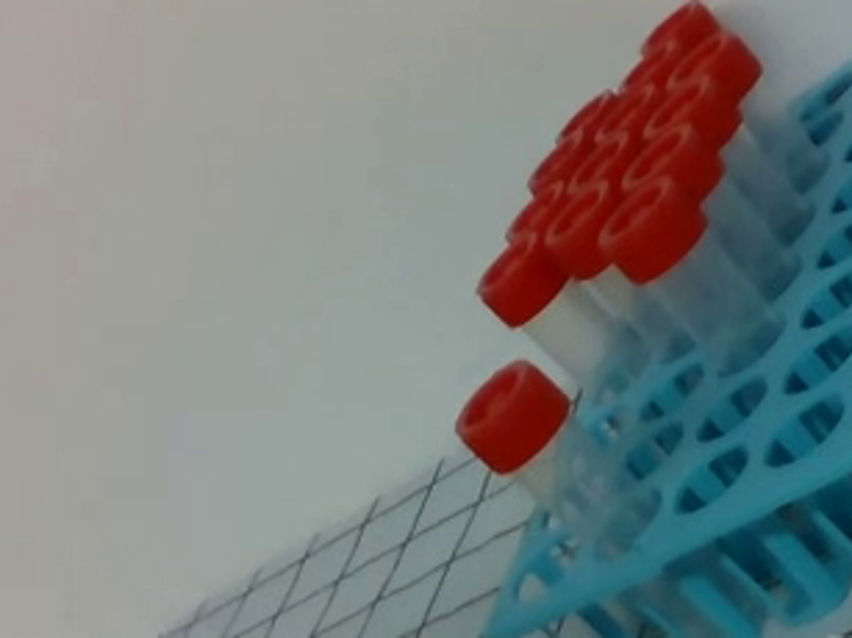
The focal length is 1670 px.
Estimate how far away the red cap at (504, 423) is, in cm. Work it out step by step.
Actual size ≈ 2.8 cm
Edges: (475, 453), (548, 380)
Size in the image = √((548 - 475)² + (453 - 380)²) = 103 px
Depth = focal length · actual size / size in the image = 1670 · 2.8 / 103 = 45.4 cm
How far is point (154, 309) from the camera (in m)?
0.82
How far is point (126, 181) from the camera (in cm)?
77.1
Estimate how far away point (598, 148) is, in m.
0.57
